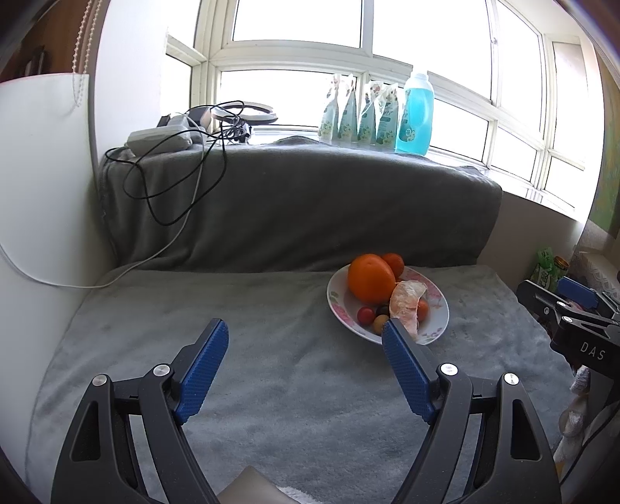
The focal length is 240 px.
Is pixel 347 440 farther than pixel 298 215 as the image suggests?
No

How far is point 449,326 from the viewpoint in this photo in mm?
303

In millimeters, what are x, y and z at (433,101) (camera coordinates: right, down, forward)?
(390, -477, 535)

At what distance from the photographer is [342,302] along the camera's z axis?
32.0 cm

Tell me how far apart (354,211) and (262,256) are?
176 millimetres

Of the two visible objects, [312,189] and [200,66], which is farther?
[200,66]

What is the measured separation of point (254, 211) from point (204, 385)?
0.321 m

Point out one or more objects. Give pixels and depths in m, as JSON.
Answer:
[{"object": "red cherry tomato", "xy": [365, 315], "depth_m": 0.296}]

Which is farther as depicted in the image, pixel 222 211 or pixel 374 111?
pixel 374 111

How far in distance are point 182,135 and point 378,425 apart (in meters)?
0.493

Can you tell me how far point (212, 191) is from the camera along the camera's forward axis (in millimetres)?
346

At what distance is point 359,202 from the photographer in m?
0.382

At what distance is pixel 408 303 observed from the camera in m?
0.281

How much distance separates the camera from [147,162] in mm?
308

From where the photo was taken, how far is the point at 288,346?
273 millimetres

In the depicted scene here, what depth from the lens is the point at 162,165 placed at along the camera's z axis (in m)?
0.313

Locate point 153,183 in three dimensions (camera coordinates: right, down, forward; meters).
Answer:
(-0.247, -0.120, 0.317)

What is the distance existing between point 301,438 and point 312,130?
102.2 cm
